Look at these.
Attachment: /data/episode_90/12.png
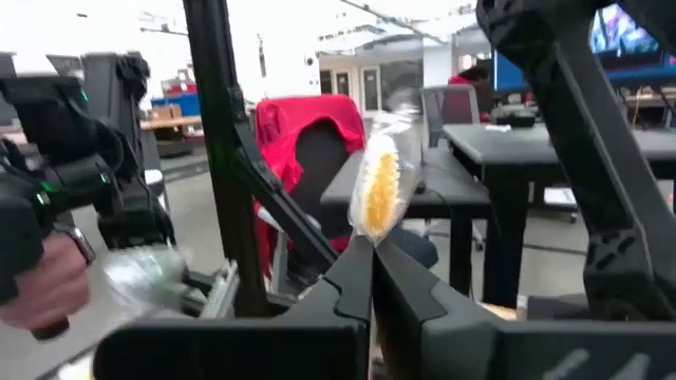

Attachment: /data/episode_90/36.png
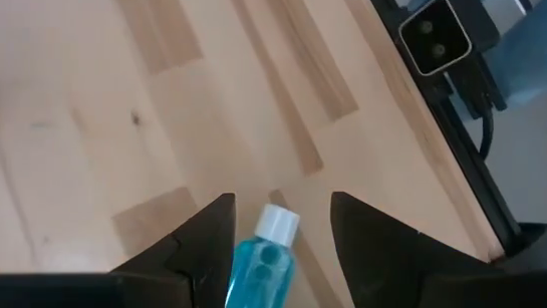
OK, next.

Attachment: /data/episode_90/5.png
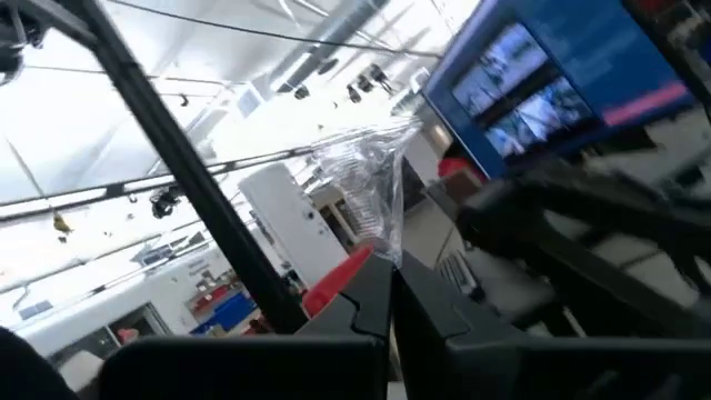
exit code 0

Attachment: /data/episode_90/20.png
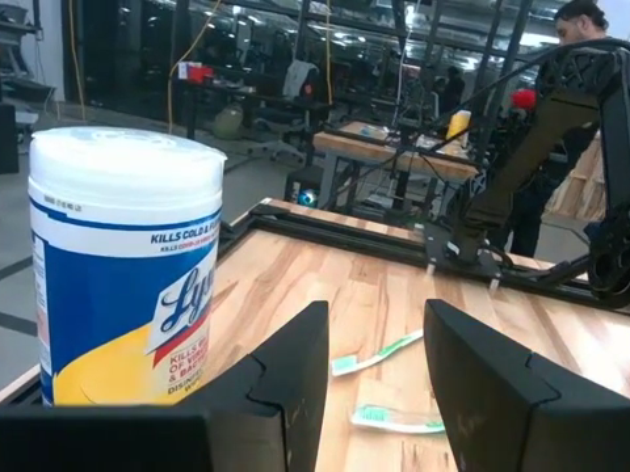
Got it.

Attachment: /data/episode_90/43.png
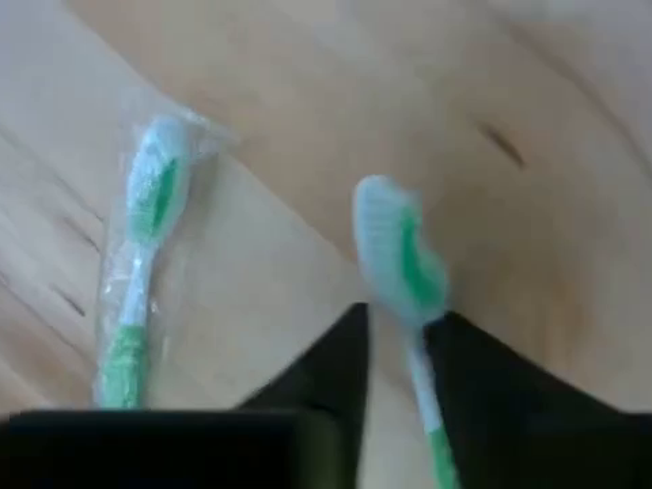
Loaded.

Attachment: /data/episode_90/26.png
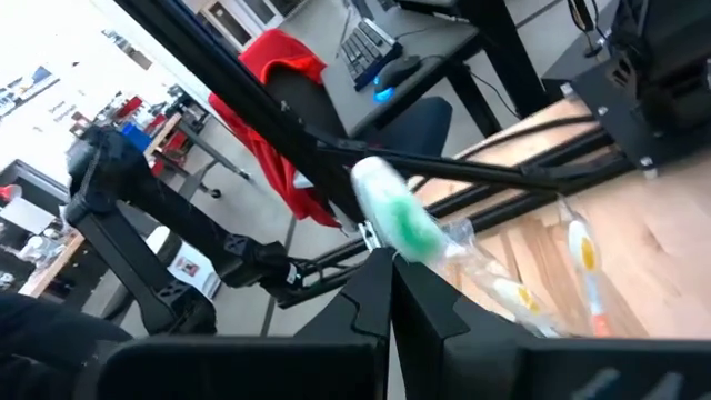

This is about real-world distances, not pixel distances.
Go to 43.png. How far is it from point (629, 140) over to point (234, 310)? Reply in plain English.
As the crow flies, point (629, 140) to point (234, 310) is 0.10 meters.
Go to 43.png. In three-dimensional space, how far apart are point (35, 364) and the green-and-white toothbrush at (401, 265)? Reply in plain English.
The distance of point (35, 364) from the green-and-white toothbrush at (401, 265) is about 0.15 meters.
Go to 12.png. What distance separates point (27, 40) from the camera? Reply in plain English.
The camera is separated from point (27, 40) by 3.47 meters.
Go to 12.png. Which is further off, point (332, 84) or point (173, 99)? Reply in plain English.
Of point (332, 84) and point (173, 99), the one sitting further away is point (332, 84).
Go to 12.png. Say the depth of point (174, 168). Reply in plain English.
The z-distance from the camera to point (174, 168) is 3.56 meters.
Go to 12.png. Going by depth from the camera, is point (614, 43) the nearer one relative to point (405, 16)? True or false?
true
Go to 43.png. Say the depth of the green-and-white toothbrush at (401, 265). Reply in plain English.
In camera coordinates, the green-and-white toothbrush at (401, 265) has a depth of 0.10 meters.
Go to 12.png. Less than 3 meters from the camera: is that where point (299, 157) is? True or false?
true
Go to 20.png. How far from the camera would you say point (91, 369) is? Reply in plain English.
The z-distance from the camera to point (91, 369) is 0.27 meters.
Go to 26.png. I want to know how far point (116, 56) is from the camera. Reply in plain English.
In camera coordinates, point (116, 56) has a depth of 4.65 meters.
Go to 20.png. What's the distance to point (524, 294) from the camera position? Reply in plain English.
Along the camera's viewing axis, point (524, 294) is 0.68 meters out.
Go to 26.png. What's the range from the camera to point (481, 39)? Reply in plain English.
The image puts point (481, 39) at a depth of 0.76 meters.
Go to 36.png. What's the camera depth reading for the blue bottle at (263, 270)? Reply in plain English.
Looking through the camera, the blue bottle at (263, 270) is about 0.18 meters away.
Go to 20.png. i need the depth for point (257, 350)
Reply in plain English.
From the lens, point (257, 350) is about 0.08 meters away.
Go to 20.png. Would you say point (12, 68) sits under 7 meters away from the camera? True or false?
true
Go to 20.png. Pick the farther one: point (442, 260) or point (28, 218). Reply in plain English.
Between point (442, 260) and point (28, 218), the object deeper in the scene is point (28, 218).
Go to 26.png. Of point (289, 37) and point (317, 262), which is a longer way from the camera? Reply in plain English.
Of point (289, 37) and point (317, 262), the more distant from the viewpoint is point (289, 37).
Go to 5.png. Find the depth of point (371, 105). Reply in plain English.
The camera depth at point (371, 105) is 4.91 meters.
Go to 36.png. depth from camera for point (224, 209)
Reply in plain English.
Point (224, 209) is at a depth of 0.09 meters.
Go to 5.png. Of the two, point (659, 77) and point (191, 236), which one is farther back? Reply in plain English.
Comparing point (191, 236) and point (659, 77), the more distant object is point (191, 236).
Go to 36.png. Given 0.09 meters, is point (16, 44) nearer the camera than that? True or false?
false
